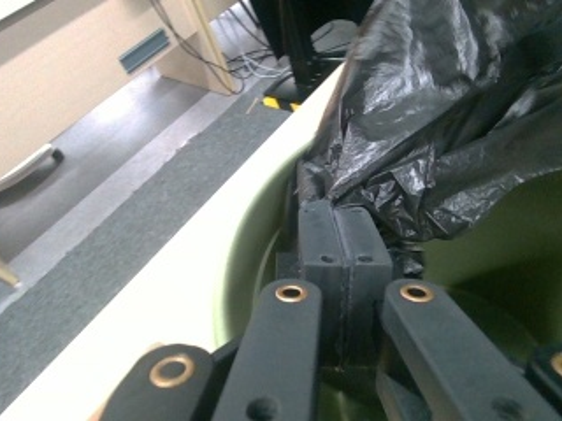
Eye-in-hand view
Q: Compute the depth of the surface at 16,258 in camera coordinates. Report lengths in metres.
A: about 1.462 m
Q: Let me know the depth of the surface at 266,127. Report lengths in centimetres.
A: about 155.3 cm
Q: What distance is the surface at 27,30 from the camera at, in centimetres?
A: about 113.3 cm
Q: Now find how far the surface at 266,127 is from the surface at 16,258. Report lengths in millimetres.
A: about 1082 mm
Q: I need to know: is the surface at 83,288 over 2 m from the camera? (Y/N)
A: N
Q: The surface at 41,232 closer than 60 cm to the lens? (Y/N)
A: N
